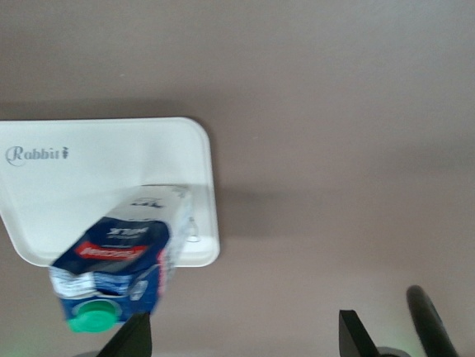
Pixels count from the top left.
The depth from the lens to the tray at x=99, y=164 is 41.2 centimeters.
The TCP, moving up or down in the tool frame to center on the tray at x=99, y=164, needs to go 7.5 centimeters up.
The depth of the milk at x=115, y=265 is 25.5 centimeters.
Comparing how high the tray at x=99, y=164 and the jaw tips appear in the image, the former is higher.
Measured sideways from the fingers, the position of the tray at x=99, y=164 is 20.3 centimeters left.
